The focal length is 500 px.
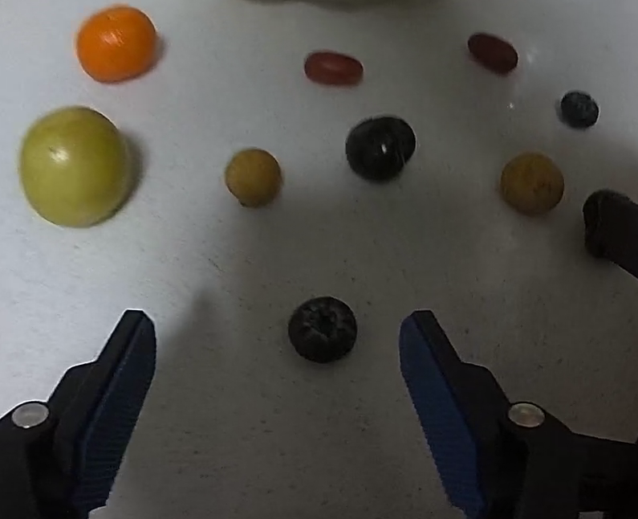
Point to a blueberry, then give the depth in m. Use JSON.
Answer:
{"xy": [322, 327], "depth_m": 0.157}

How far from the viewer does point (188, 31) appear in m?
0.268

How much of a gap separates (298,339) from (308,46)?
0.576ft

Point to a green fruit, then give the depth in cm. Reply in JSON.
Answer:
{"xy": [73, 165], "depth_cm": 16.4}

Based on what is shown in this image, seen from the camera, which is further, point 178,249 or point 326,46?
point 326,46

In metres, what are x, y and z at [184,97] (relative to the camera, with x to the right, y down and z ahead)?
(-0.068, -0.081, 0.234)

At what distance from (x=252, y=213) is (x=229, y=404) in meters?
0.078

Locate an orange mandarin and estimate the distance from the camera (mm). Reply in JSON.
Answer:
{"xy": [115, 42], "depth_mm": 220}

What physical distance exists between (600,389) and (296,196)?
143 millimetres

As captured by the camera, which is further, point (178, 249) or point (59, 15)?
point (59, 15)

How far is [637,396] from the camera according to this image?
15.5 centimetres

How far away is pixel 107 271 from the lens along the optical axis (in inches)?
7.07

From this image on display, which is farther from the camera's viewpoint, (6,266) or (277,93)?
(277,93)

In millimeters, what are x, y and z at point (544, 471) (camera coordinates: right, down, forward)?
(35, 33, 65)

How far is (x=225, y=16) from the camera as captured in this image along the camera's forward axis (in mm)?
278

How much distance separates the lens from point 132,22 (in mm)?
223

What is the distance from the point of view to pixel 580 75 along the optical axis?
0.256m

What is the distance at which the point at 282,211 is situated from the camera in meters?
0.197

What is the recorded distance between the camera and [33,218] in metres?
0.191

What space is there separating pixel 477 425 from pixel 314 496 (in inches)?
3.21
